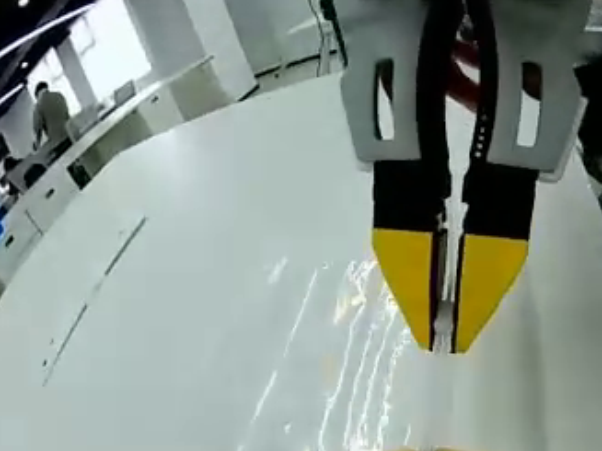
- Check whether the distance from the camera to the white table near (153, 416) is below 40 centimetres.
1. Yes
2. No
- 1
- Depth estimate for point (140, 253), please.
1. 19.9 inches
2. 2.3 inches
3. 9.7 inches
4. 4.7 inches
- 1
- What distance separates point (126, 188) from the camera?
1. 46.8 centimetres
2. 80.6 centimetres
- 2
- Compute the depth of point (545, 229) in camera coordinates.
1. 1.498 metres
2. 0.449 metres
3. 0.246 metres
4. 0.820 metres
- 3
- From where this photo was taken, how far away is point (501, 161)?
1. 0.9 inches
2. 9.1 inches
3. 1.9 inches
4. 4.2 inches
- 4
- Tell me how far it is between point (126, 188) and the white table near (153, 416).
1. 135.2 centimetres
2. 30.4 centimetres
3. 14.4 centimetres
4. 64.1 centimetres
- 4
